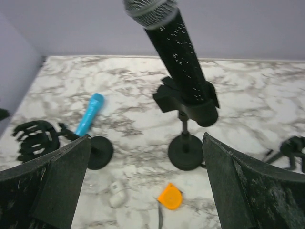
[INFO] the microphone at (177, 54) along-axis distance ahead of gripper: 4 in
